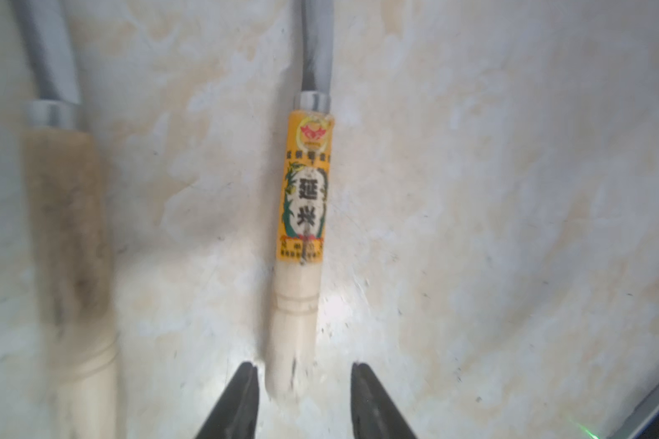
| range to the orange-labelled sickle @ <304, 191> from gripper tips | 6 cm |
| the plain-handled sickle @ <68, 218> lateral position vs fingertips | left by 8 cm |
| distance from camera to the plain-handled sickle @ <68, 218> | 10 cm |
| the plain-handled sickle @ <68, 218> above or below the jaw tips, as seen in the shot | above |
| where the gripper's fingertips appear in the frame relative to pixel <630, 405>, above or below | above |
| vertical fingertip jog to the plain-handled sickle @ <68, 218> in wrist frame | up by 4 cm |
